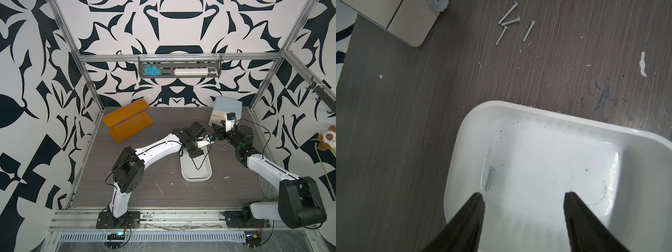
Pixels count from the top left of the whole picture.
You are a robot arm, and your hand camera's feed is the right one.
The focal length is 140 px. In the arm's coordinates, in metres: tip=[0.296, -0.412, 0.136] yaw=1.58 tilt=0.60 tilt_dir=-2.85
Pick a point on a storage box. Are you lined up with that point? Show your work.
Storage box: pixel (654, 170)
Going straight down, the gripper lands at: (535, 166)
Offset right in the picture ≈ 0.138 m
Offset up in the picture ≈ 0.004 m
Picture right, in the arm's axes = (cos(yaw), sin(yaw)) = (cos(1.58), sin(1.58)) = (-0.009, 1.000)
Picture up, in the arm's axes = (-sin(yaw), cos(yaw)) = (-1.000, -0.009)
Move = offset right * picture right + offset up * picture up = 0.138 * (-0.009, 1.000) + 0.004 * (-1.000, -0.009) = (-0.005, 0.138) m
New position = tip + move = (0.296, -0.412) + (-0.005, 0.138) = (0.291, -0.274) m
Distance to move = sqrt((-0.005)^2 + 0.138^2) = 0.138 m
Lined up (within 0.02 m)? 0.138 >= 0.02, so no
